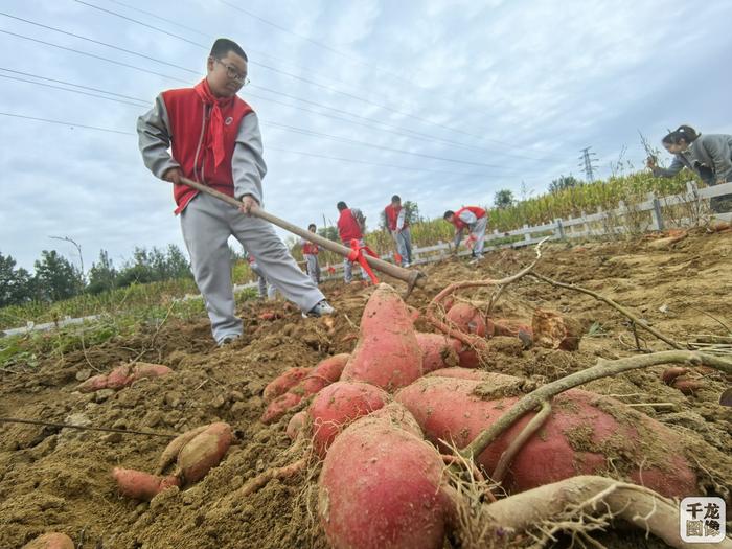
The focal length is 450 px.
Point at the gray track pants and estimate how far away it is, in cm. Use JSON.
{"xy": [218, 261], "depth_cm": 218.8}
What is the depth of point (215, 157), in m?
2.110
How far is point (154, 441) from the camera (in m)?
1.181
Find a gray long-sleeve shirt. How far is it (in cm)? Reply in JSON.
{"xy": [239, 160], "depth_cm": 214.4}
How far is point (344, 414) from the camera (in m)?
0.886
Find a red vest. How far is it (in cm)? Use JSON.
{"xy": [201, 141], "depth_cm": 212.0}
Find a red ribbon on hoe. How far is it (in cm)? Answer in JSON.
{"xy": [361, 258], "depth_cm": 167.7}
